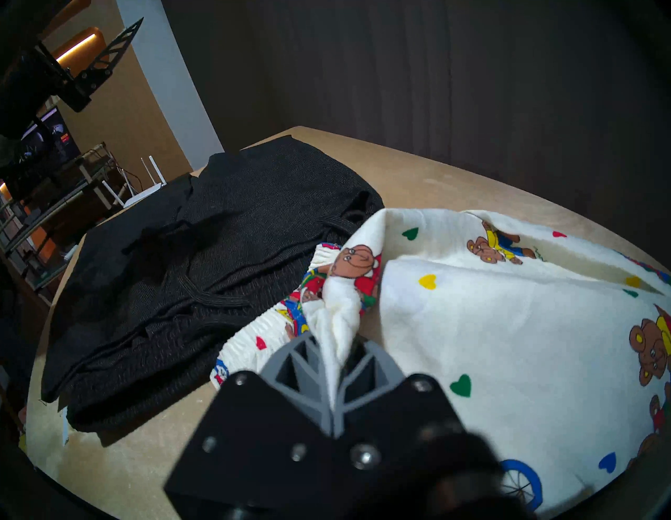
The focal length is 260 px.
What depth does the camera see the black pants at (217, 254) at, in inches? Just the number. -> 10.1
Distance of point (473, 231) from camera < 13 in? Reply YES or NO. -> YES
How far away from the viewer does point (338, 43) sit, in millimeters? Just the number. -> 1011
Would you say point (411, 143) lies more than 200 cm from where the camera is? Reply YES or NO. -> NO
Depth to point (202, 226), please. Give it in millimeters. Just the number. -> 303
